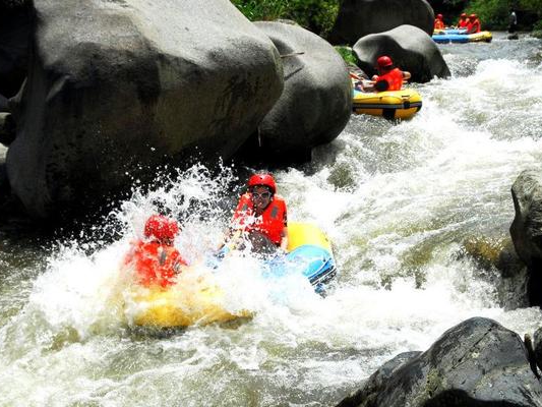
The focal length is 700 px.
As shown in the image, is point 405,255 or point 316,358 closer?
point 316,358

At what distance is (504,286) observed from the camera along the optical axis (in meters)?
5.68

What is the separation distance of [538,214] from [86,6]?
4.54 meters

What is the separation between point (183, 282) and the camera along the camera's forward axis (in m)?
5.54

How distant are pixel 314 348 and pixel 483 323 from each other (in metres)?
2.17

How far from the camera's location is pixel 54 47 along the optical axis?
658cm

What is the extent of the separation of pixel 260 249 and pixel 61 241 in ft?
7.07

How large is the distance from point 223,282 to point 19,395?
5.95 ft

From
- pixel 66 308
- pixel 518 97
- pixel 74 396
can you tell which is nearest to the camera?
pixel 74 396

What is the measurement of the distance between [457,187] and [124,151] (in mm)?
3808

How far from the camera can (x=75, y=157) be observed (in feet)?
21.6

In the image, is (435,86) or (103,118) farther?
(435,86)

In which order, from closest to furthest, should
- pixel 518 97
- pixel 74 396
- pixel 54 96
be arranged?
pixel 74 396 < pixel 54 96 < pixel 518 97

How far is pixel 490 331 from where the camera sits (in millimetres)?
2850

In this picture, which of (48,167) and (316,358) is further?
(48,167)

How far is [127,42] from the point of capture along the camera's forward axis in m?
6.54

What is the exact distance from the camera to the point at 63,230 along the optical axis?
280 inches

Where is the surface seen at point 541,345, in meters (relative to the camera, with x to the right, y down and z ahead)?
(1.02, 0.54, 2.63)

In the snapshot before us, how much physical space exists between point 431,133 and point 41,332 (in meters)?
7.05

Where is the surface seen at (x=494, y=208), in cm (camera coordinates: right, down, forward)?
(227, 5, 706)

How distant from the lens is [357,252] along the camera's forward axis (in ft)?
22.0

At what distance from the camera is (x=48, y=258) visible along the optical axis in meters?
6.47

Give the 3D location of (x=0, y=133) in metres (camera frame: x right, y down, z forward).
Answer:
(-3.23, -0.83, 8.33)
